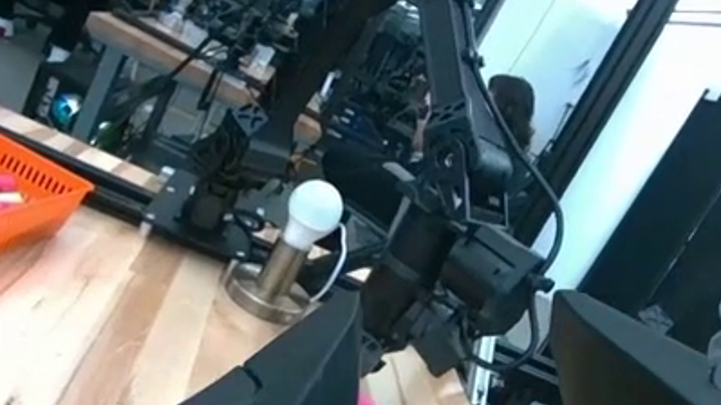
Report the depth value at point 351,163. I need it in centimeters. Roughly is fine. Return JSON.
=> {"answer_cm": 232}
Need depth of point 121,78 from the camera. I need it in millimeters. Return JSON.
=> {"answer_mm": 1991}
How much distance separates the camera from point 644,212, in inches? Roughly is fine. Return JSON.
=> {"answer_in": 114}
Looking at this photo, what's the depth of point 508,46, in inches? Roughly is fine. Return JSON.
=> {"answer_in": 153}
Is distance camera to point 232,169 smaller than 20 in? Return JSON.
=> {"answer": false}
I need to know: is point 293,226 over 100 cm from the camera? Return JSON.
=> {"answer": false}
